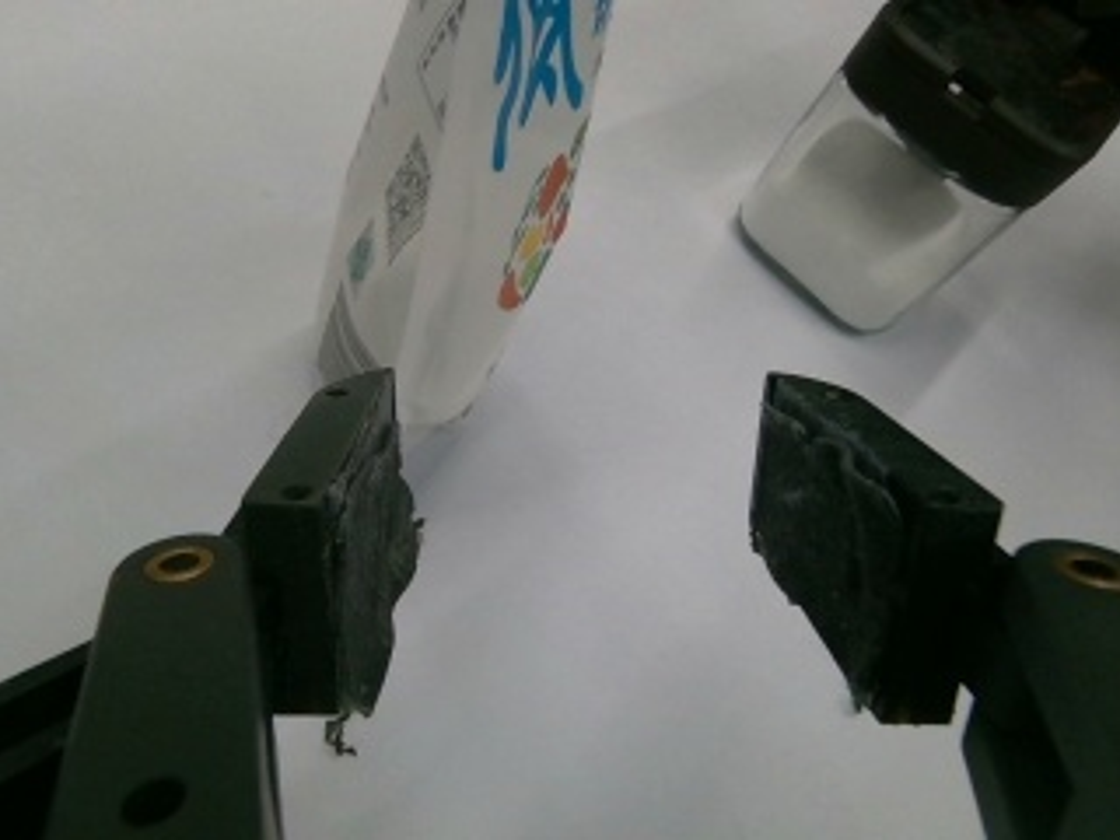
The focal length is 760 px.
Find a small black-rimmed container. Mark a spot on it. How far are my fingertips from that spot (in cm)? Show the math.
Where the fingertips would meet: at (572, 433), depth ≈ 11.2 cm
Small black-rimmed container: at (964, 113), depth ≈ 21.2 cm
Ahead = object depth − fingertip depth = 21.2 − 11.2 = 10.0 cm
Right of the fingertips ≈ 12.0 cm
Down from the fingertips ≈ -8.9 cm
Straight-line distance = √(ahead² + right² + down²) = √(10.0² + 12.0² + (-8.9)²) = 18.0 cm
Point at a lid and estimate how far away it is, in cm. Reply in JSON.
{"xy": [964, 68], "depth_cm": 21.6}
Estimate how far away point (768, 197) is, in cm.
27.2
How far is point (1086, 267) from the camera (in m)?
0.36
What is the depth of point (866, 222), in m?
0.25
